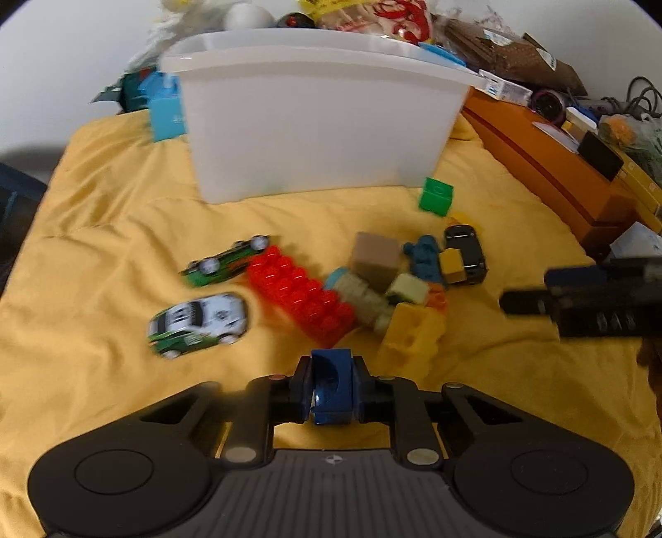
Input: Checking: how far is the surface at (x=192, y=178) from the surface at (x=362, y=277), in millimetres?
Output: roughly 205mm
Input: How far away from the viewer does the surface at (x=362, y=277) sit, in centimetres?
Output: Depth: 20.6cm.
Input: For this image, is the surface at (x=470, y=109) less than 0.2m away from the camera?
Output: No
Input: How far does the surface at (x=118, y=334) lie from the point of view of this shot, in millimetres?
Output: About 165mm.
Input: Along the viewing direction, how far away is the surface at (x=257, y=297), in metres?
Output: Its depth is about 0.192m.
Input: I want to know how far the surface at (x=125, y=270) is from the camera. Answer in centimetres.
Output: 19.2cm or so.
